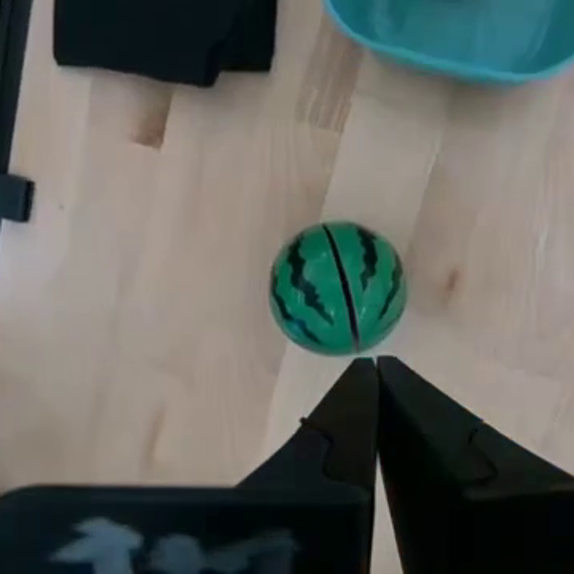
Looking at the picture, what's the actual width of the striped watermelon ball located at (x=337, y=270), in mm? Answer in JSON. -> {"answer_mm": 57}
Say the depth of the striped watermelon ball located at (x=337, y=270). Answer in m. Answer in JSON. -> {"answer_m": 0.211}
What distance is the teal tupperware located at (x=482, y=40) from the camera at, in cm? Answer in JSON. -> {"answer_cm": 23.3}
